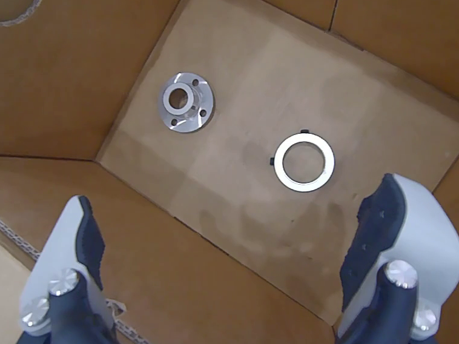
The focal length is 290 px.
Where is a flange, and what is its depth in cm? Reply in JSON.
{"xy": [186, 101], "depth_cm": 27.6}
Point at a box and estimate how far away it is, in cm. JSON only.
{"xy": [447, 34], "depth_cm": 16.8}
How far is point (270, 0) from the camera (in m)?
0.254
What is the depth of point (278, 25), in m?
0.260
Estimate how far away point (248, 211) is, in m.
0.270
